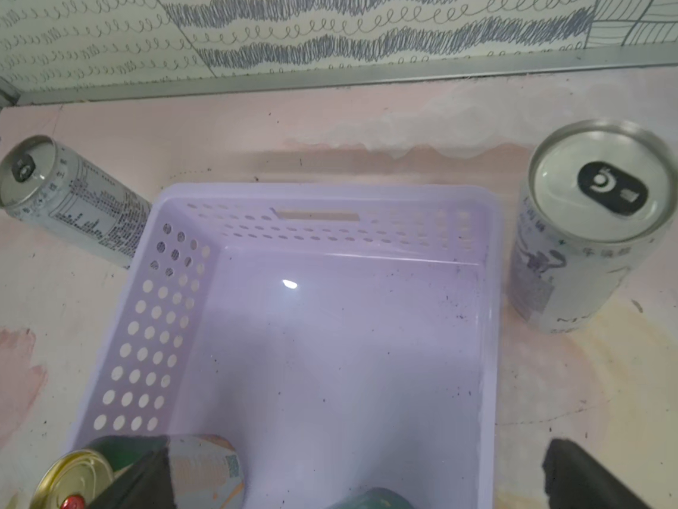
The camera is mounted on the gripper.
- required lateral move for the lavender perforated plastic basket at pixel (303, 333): Left.
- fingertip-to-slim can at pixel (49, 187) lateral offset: 20.3 cm to the left.
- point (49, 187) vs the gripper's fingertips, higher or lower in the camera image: Higher.
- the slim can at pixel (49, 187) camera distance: 26.2 cm.
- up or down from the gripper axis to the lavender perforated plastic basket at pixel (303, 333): Down.
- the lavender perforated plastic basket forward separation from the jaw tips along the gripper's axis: 19.3 cm.
